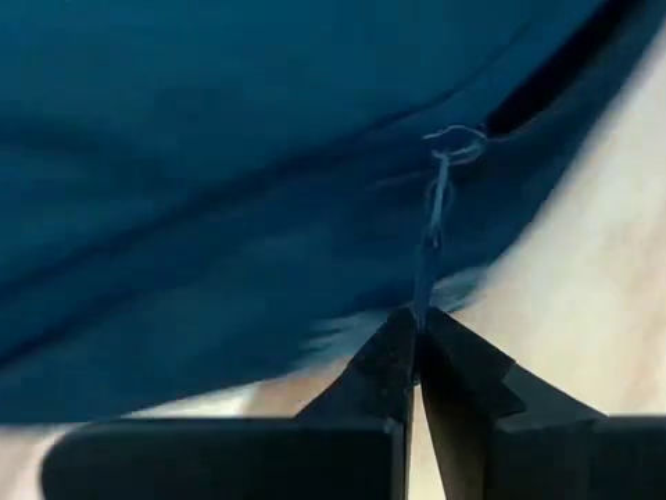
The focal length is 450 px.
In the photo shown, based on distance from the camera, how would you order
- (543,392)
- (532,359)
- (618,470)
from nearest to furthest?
(618,470) < (543,392) < (532,359)

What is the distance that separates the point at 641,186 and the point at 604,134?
0.084 feet

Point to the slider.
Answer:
(455,139)

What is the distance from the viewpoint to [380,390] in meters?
0.064

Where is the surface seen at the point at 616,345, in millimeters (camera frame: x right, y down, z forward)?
(106, 36, 157)

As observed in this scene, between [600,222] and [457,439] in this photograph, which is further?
[600,222]

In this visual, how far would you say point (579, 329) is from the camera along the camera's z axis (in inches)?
6.32

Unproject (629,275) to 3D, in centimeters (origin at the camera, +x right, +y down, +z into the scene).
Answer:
(11.3, 1.0, 16.0)

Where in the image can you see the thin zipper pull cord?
(421, 284)

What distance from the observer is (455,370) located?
71 mm

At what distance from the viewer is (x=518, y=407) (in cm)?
5.8

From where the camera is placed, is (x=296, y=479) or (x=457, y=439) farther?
(x=457, y=439)

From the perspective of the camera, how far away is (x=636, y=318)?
15.7 centimetres

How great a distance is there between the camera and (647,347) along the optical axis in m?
0.155

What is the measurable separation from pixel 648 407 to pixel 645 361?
0.054ft

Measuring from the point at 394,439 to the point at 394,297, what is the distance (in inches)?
5.40

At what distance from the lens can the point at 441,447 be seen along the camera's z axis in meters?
0.082

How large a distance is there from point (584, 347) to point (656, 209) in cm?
6.1

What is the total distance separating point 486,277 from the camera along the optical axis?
17.0 centimetres
